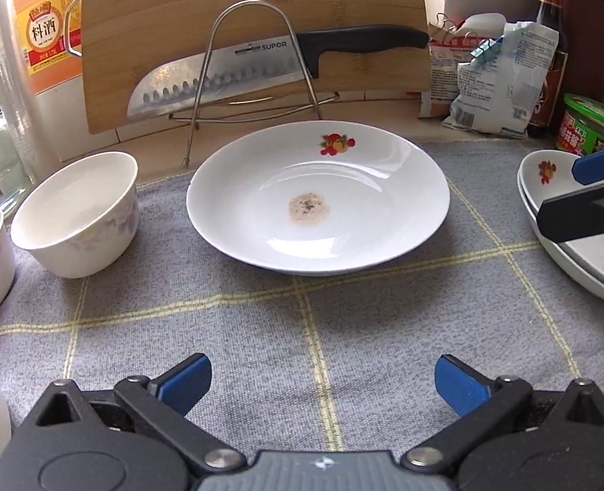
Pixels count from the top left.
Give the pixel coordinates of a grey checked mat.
281,324
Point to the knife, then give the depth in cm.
281,65, 28.5 cm
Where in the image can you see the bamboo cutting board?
254,24
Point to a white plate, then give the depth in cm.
317,205, 24.9 cm
